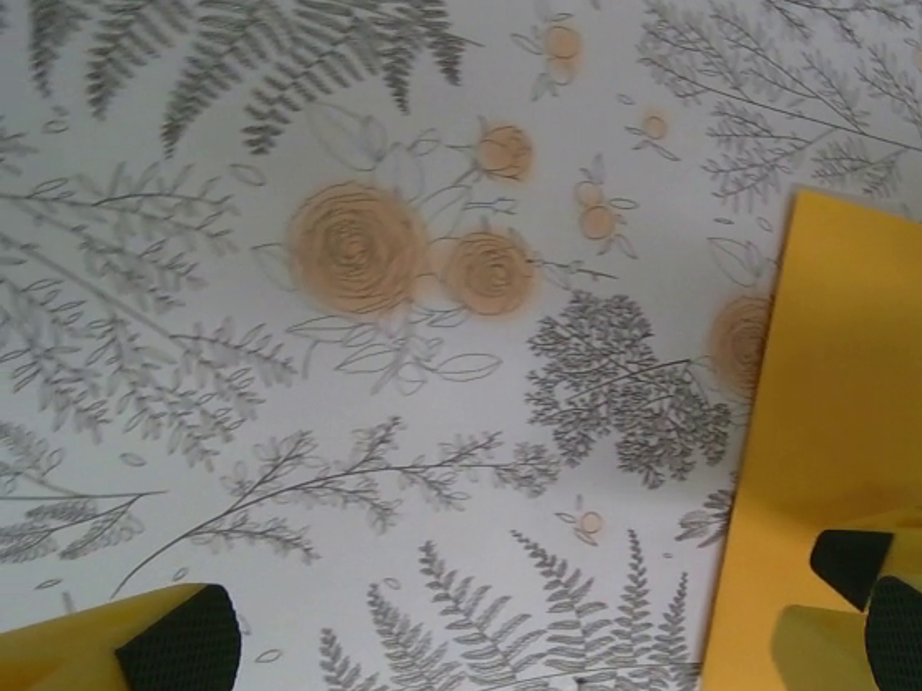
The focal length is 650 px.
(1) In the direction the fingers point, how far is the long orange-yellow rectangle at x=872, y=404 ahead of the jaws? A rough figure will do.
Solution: approx. 6 inches
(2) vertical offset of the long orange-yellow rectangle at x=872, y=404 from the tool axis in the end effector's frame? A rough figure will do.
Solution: 2 inches down
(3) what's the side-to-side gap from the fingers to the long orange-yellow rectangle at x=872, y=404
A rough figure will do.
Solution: 5 inches to the right
